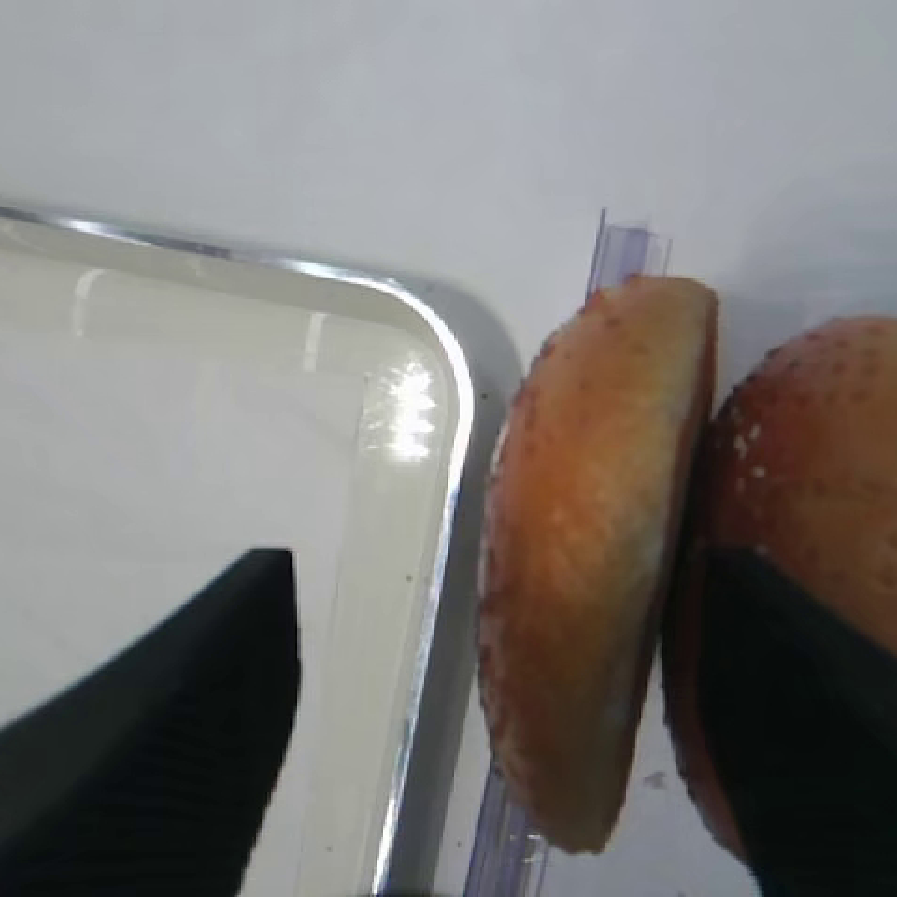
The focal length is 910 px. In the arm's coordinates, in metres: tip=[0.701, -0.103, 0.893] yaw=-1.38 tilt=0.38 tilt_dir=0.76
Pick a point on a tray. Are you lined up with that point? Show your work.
Tray: pixel (135, 406)
Going straight down, the gripper lands at: (497, 606)
Gap right in the image ≈ -0.114 m
Gap up in the image ≈ 0.021 m
Image right, in the arm's axes = (cos(yaw), sin(yaw)) = (cos(-1.38), sin(-1.38)) = (0.190, -0.982)
Image up, in the arm's axes = (-sin(yaw), cos(yaw)) = (0.982, 0.190)
Move = gap right · image right + gap up · image up = -0.114 · (0.190, -0.982) + 0.021 · (0.982, 0.190) = (-0.001, 0.116) m
Goal = tip + move = (0.701, -0.103) + (-0.001, 0.116) = (0.700, 0.013) m
Distance to move = √((-0.001)² + 0.116²) = 0.116 m
Lined up (within 0.02 m)? 0.116 ≥ 0.02, so no
